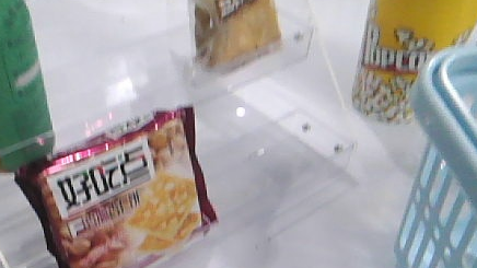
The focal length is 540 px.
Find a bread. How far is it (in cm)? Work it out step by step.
Position in the image: (235, 18)
Opposite edges: (193, 22), (277, 14)
Size in the image = sqrt((277 - 193)^2 + (22 - 14)^2) = 84 px
Real size ≈ 7.5 cm
Depth = focal length * real size / size in the image = 540 * 7.5 / 84 = 48.2 cm
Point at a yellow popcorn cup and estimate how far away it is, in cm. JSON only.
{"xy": [417, 34], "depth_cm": 51.9}
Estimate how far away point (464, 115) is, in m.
0.31
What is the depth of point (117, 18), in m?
0.77
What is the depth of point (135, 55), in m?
0.70
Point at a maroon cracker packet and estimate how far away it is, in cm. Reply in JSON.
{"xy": [128, 202], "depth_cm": 39.9}
